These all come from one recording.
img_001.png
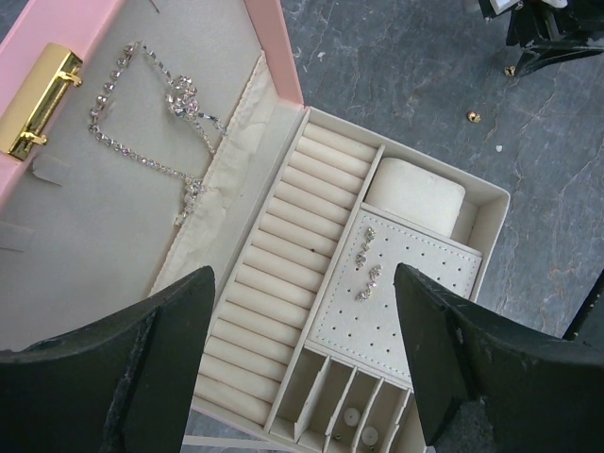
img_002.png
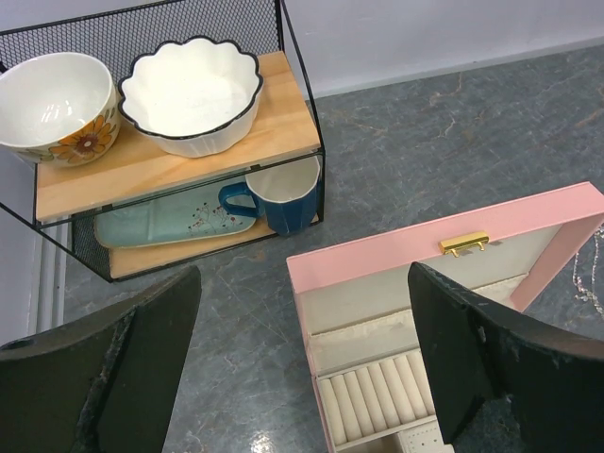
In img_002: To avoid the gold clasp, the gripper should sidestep left.
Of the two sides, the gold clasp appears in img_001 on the left.
